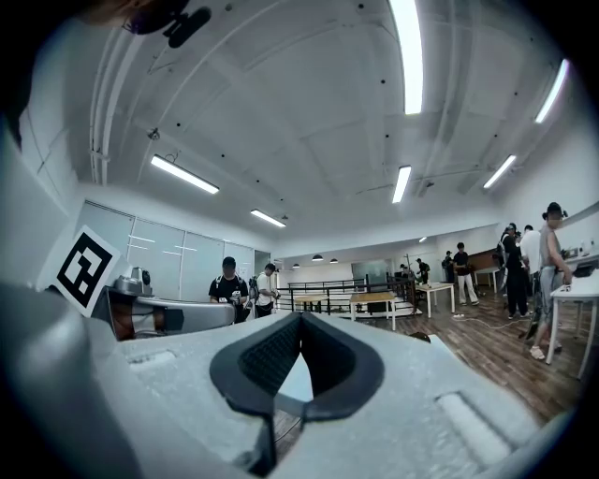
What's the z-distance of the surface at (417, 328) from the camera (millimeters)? 2124
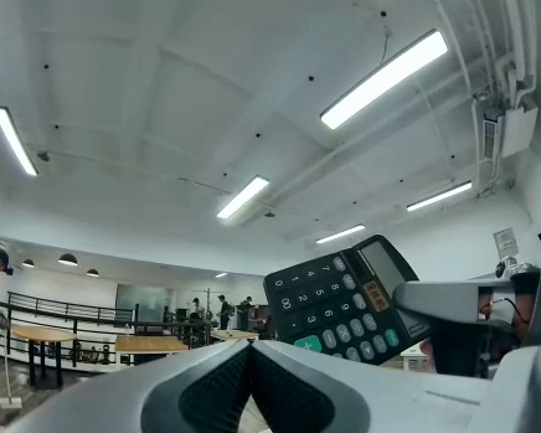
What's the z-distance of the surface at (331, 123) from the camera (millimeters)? 1604
